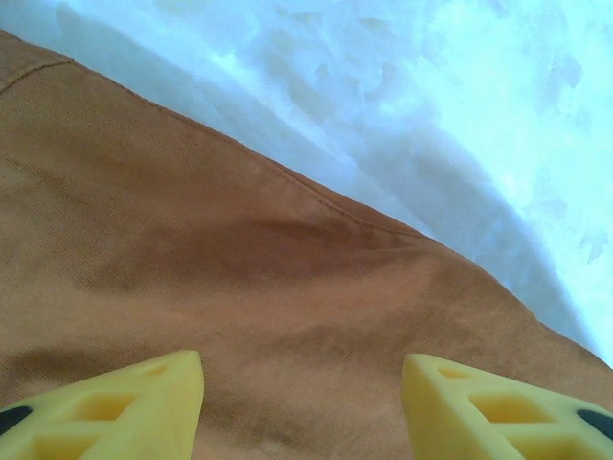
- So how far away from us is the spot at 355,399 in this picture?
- about 14.9 centimeters
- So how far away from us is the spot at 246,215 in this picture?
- about 13.5 centimeters
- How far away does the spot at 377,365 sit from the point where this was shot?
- about 14.4 centimeters
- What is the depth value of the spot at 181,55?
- about 14.8 centimeters
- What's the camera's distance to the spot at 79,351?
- about 12.8 centimeters
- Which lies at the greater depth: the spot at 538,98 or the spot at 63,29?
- the spot at 538,98
